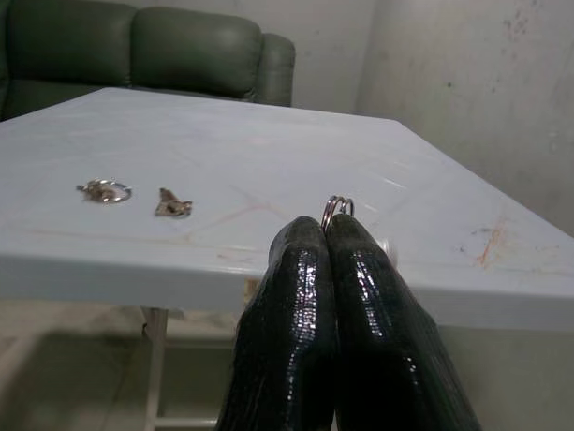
How far off is point <365, 164> from whoever took this picture? A rough figure will do.
Answer:
0.61m
Based on this photo, what's the distance between point <109, 411> and point <483, 23>? A rough figure will do.
Answer:
1.28m
Would you say point <294, 238> or point <483, 23> is farther from the camera?
Answer:
Point <483, 23>
what depth is point <109, 411> at
A rough figure will do.
Answer:
0.92m
Point <474, 118> is how far from point <51, 215>? A rough figure will do.
Answer:
0.89m
Say the depth of point <474, 118>. A rough figure will do.
Answer:
0.89m
Give me the range from the camera to point <457, 7>. A rough figure will do.
Answer:
1.01m
